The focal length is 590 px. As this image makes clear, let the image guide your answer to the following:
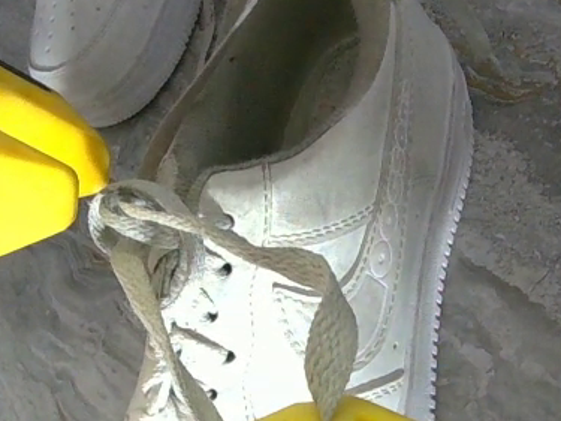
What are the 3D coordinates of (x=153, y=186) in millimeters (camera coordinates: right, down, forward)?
(-31, -6, 148)

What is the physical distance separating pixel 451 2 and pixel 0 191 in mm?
219

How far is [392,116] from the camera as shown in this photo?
0.564 ft

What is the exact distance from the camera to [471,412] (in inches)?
7.97

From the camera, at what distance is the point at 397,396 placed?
0.603ft

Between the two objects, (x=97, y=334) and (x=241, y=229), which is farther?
(x=97, y=334)

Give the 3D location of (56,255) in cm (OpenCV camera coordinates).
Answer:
(-12.4, 2.5, 33.1)

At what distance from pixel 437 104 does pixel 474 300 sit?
0.07 metres

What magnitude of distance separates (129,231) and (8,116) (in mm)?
54

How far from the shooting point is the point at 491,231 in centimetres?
22.2

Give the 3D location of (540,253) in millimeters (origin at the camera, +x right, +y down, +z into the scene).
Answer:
(97, 16, 211)

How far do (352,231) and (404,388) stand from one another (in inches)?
2.31

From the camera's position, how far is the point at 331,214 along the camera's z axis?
163mm

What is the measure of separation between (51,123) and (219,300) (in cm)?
6.9

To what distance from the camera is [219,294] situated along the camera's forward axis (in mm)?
161

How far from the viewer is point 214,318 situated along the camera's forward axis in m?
0.16

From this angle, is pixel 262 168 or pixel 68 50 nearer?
pixel 262 168

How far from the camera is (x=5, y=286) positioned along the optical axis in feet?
1.12

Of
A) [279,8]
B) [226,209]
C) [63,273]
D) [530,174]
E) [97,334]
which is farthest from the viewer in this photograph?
[63,273]

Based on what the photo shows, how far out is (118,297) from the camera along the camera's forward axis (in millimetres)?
298

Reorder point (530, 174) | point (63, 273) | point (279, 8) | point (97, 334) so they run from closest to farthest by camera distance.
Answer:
point (279, 8) → point (530, 174) → point (97, 334) → point (63, 273)

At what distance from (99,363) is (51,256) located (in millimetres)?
76

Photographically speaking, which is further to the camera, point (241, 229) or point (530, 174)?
point (530, 174)
